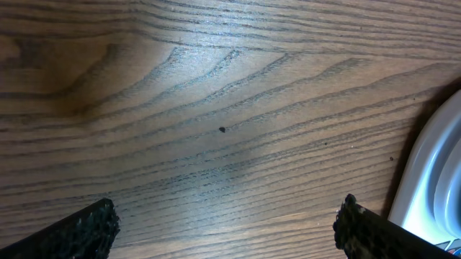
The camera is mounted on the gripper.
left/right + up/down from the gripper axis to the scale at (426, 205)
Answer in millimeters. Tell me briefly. Shift 165 mm right and 70 mm down.
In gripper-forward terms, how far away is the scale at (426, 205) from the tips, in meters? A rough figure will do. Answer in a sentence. In the pointing direction, the distance still to close between the jaws and the scale at (426, 205) is 0.08 m.
